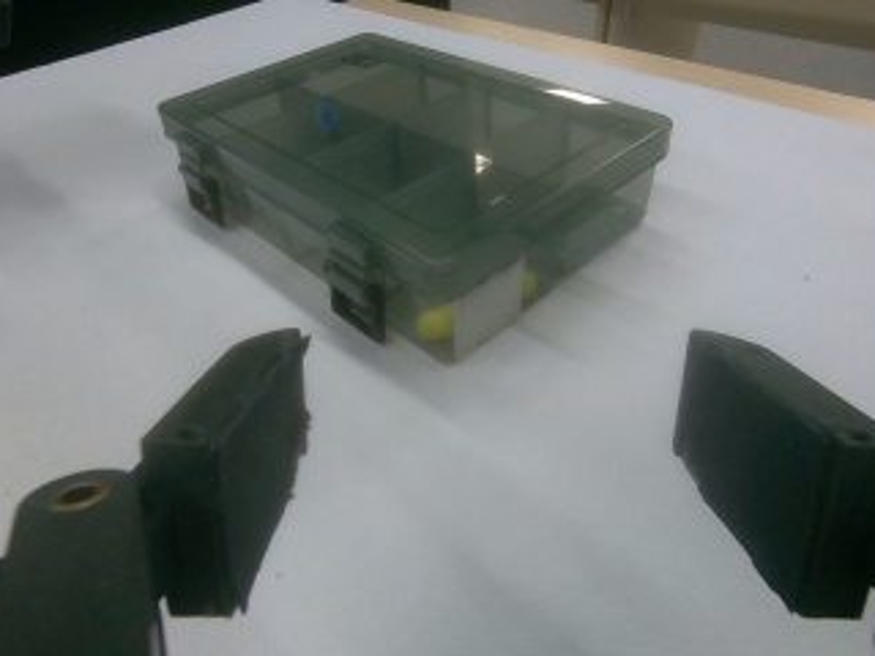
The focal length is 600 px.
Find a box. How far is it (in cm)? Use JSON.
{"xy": [438, 176], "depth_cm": 22.6}
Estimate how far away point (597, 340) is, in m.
0.22
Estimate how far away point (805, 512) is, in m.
0.07
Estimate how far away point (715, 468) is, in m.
0.09
